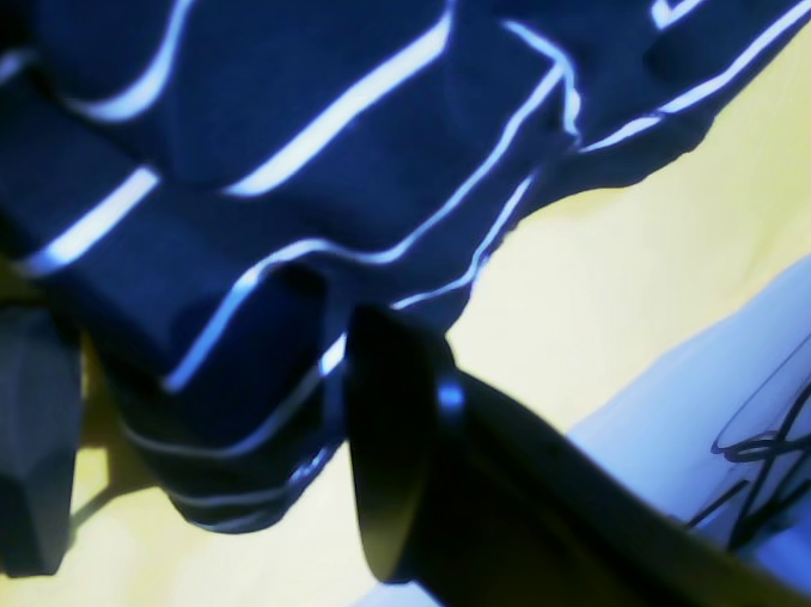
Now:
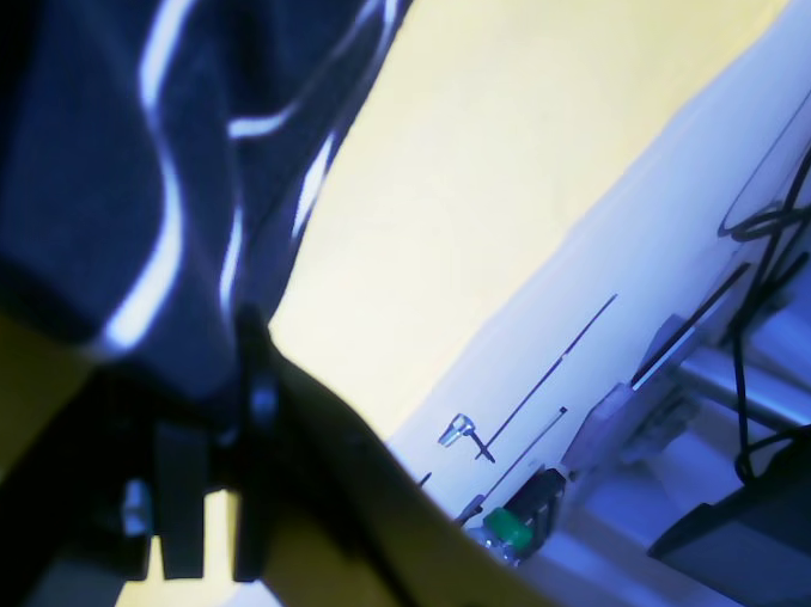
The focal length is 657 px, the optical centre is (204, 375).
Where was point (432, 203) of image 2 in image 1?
hidden
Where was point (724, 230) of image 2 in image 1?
[717, 448]
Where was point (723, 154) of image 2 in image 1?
[712, 386]
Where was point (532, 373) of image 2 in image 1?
hidden
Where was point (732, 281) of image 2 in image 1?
[730, 495]
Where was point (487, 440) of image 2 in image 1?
hidden
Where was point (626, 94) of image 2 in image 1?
[621, 339]
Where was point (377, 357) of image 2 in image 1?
hidden
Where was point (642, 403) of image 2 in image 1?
hidden
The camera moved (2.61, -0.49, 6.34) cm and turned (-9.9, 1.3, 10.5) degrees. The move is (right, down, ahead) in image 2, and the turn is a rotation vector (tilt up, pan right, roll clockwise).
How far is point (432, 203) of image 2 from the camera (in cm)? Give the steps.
In image 1: hidden, so can't triangulate
Depth ≈ 16.8 cm
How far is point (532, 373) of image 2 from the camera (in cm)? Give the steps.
In image 1: hidden, so can't triangulate
Depth ≈ 36.2 cm
